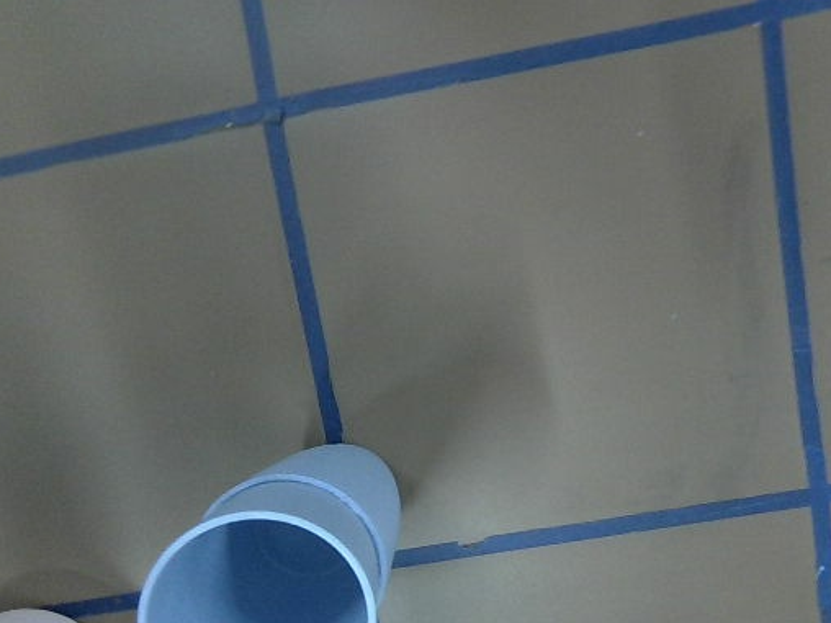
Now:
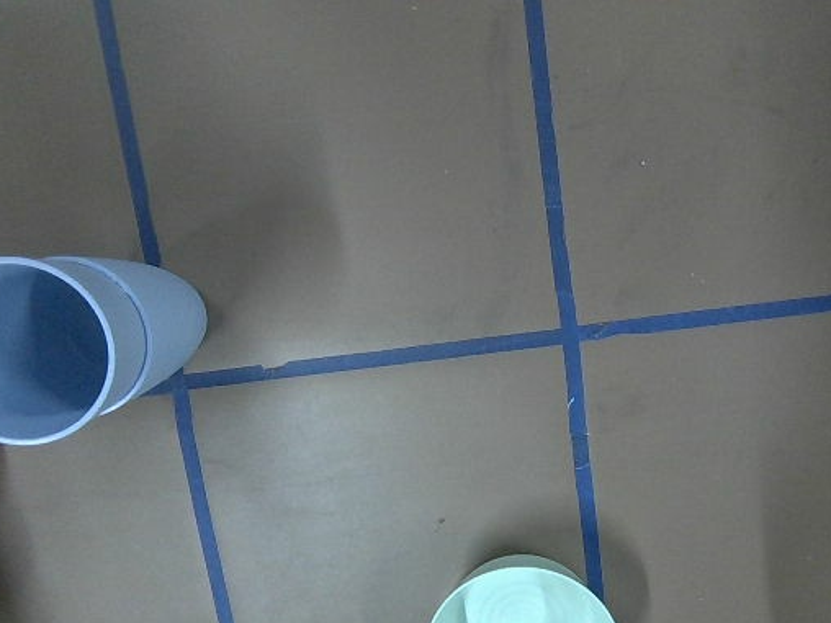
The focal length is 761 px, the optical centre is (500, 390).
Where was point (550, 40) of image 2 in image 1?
[798, 163]
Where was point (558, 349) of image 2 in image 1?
[806, 511]
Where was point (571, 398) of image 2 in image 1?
[821, 566]
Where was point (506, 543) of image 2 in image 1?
out of view
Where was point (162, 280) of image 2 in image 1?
[360, 464]
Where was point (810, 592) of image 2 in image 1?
out of view
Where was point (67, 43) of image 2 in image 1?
[235, 191]
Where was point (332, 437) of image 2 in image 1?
[540, 619]
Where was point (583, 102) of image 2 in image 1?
out of view
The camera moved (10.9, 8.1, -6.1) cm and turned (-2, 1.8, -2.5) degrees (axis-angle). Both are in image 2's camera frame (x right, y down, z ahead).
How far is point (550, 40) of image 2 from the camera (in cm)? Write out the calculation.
In image 1: (798, 163)
Lens distortion: small
Corrected for the turn = (798, 163) rotated by (2, -1.8, 2.5) degrees = (784, 149)
Disparity in x = 784 - 550 = 234 px
Pixels from centre = 784 - 500 = 284 px
Depth = (focal length * move right - pixels from centre * move ahead) / disparity = (761 * 10.9 - 284 * (-6.1)) / 234 = (8294.9 - (-1732.4)) / 234 = 10027.3 / 234 = 42.9 cm
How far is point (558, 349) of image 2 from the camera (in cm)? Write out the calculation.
In image 1: (806, 511)
Lens distortion: small
Corrected for the turn = (806, 511) rotated by (2, -1.8, 2.5) degrees = (772, 495)
Disparity in x = 772 - 558 = 214 px
Pixels from centre = 772 - 500 = 272 px
Depth = (focal length * move right - pixels from centre * move ahead) / disparity = (761 * 10.9 - 272 * (-6.1)) / 214 = (8294.9 - (-1659.2)) / 214 = 9954.1 / 214 = 46.5 cm
